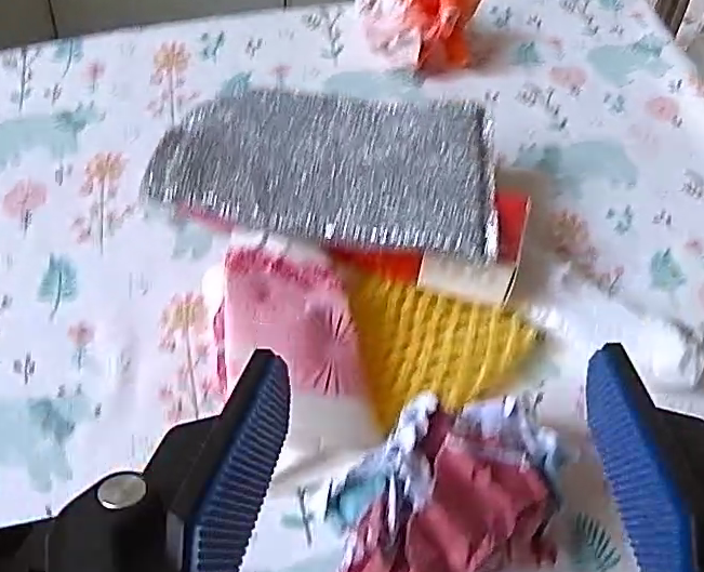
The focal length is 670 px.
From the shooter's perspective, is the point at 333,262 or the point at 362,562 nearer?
the point at 362,562

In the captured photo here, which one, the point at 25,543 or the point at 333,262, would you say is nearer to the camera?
the point at 25,543

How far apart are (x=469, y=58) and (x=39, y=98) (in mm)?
244

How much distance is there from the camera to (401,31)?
0.335 m

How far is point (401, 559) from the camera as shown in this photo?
163 millimetres

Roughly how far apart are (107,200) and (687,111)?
326 millimetres

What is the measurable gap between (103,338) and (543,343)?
0.174 metres

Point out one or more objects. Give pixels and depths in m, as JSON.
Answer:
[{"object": "crumpled red wrapper", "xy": [449, 504], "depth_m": 0.171}, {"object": "floral tablecloth", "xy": [16, 217], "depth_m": 0.282}]

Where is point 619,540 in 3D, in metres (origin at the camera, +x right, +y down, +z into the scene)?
(0.089, 0.091, 0.207)

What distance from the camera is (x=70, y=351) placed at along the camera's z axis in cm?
24.5

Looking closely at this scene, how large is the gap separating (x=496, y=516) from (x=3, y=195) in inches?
10.18

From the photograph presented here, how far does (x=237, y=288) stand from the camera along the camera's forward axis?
0.221 metres

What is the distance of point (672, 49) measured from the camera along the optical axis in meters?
0.382

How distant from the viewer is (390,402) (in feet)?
0.749

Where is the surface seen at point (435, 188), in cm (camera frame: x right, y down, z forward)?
(3.1, -3.6, 24.7)

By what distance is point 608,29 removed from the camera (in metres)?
0.396

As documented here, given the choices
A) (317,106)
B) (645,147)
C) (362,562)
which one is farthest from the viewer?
(645,147)

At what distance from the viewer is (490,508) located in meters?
0.175
